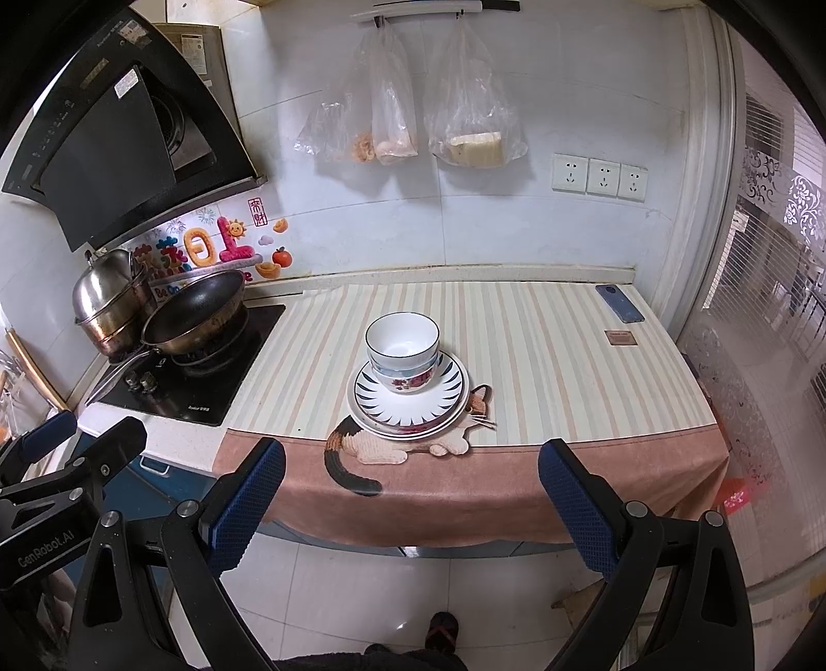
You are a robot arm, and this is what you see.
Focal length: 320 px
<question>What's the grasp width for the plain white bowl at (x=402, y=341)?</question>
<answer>Around 11.4 cm</answer>
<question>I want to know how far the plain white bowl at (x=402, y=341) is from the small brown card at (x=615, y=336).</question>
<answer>Around 48.9 cm</answer>
